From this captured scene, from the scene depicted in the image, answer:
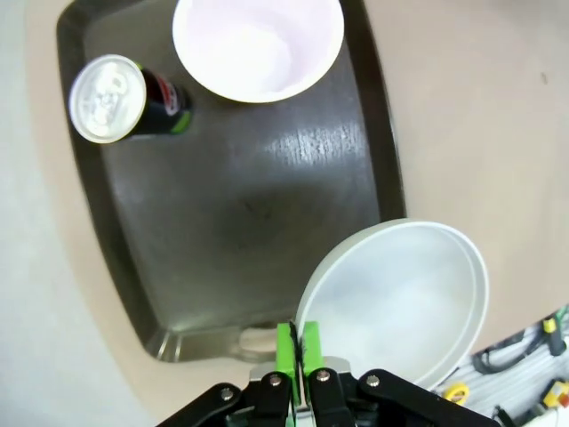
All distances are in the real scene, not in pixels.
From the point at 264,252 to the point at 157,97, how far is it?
187mm

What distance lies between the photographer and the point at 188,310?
12.78 inches

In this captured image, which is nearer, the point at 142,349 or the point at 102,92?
the point at 102,92

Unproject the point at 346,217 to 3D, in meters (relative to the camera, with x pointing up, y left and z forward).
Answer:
(0.003, -0.069, 0.317)

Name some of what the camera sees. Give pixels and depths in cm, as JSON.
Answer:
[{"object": "can", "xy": [125, 100], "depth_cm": 15.4}]

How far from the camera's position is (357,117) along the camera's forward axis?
0.29 m

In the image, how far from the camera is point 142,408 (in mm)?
357

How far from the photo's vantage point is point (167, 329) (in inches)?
12.99

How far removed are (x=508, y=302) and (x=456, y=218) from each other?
214mm

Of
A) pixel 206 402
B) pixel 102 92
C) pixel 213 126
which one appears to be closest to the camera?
pixel 206 402

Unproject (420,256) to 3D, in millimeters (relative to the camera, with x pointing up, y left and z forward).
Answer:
(-20, -78, 165)

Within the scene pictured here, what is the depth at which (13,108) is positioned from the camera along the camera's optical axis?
239 mm

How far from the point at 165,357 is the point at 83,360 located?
0.388 ft

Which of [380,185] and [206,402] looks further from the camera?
[380,185]

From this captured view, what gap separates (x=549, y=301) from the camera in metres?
0.44

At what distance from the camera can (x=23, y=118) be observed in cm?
24.5

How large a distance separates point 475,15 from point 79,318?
1.911ft

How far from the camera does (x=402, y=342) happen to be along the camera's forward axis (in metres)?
0.18
